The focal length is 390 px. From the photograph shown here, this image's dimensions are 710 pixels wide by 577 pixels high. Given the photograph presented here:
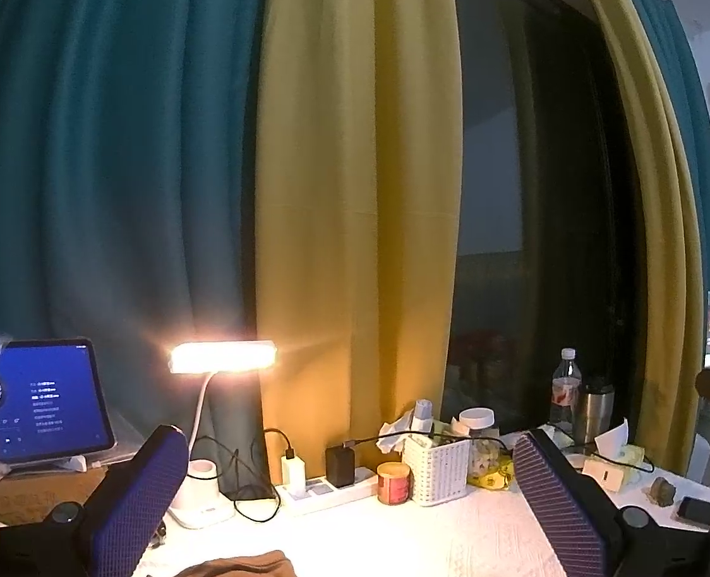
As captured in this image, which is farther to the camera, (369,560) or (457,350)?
(457,350)

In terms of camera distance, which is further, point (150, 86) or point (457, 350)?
point (457, 350)

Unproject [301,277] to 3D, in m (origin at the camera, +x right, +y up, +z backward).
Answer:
(-0.080, 0.017, -0.582)

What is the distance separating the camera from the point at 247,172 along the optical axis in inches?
22.38

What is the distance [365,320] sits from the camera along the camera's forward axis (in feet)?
2.165

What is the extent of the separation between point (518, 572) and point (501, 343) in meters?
0.760

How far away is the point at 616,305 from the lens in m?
0.984

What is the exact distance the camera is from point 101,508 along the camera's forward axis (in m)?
0.062

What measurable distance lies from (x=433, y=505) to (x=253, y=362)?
38.6 cm

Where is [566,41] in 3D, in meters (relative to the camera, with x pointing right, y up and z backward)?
(0.757, 0.910, -1.037)

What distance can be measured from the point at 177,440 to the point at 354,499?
596 mm

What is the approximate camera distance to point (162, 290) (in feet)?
1.620

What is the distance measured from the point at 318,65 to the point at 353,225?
26.6 cm

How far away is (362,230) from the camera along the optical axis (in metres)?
0.648

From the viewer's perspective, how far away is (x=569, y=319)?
1105 millimetres

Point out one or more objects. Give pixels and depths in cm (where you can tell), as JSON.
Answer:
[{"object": "cardboard box", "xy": [23, 499]}, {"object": "lit desk lamp", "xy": [222, 358], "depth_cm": 45.3}, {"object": "white basket", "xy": [437, 469], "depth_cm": 57.5}, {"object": "red jar", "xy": [394, 481], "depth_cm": 58.3}]

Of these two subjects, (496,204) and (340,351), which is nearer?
(340,351)

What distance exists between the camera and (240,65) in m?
0.542
